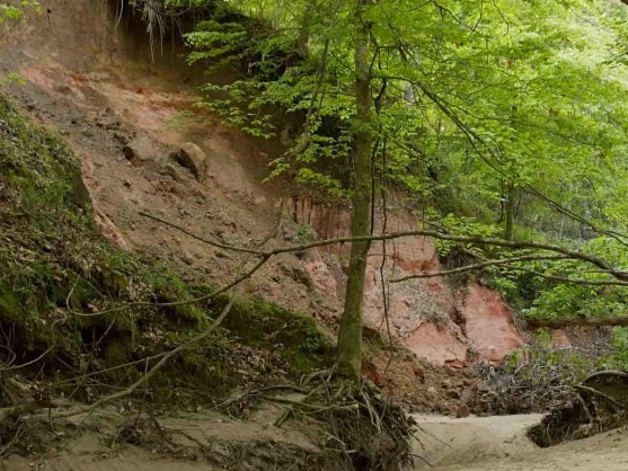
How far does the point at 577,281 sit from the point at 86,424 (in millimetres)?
4560

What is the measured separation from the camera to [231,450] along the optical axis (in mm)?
7228

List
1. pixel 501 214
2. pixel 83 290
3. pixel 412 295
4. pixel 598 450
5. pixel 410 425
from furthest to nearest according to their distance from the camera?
pixel 501 214 > pixel 412 295 > pixel 410 425 > pixel 83 290 > pixel 598 450

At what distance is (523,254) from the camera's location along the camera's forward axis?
24.7 ft

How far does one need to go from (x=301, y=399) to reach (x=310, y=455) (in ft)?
2.94

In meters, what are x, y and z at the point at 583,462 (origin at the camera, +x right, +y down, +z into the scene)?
(2.16, 1.82, 5.51)

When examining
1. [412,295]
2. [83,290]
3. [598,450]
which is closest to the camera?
[598,450]

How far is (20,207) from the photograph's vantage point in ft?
27.1

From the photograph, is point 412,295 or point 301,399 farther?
point 412,295

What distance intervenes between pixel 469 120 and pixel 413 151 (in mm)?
1850

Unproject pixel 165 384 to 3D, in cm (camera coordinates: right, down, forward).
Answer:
(-159, 161, 769)

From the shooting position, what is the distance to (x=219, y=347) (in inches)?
342

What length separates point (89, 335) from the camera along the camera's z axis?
7.41m

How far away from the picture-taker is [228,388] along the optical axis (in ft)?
27.1

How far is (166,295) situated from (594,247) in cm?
642

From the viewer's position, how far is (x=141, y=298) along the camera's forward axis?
840 cm

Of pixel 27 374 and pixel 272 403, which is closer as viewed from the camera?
pixel 27 374

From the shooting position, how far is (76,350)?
23.3ft

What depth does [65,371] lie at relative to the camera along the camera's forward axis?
7004 mm

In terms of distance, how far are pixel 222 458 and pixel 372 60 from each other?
475 cm

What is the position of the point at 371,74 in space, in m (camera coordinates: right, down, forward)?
(0.74, -2.04, 9.01)

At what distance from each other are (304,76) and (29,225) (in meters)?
4.41
